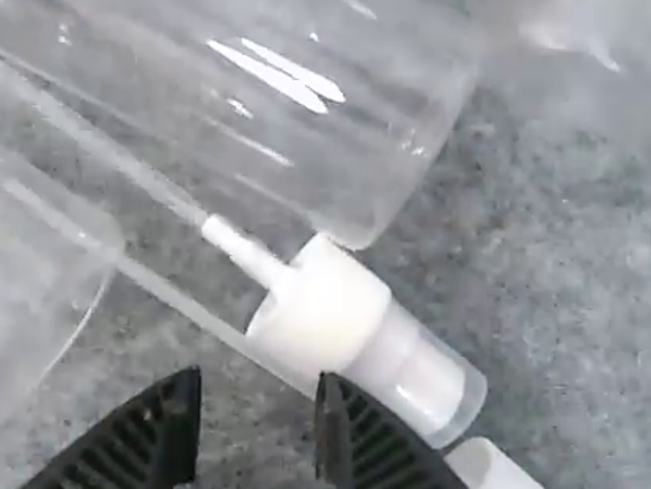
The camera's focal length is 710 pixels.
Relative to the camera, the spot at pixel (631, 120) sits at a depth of sixteen centimetres.
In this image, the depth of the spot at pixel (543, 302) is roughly fifteen centimetres.
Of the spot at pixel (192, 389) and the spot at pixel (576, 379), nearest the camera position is the spot at pixel (192, 389).
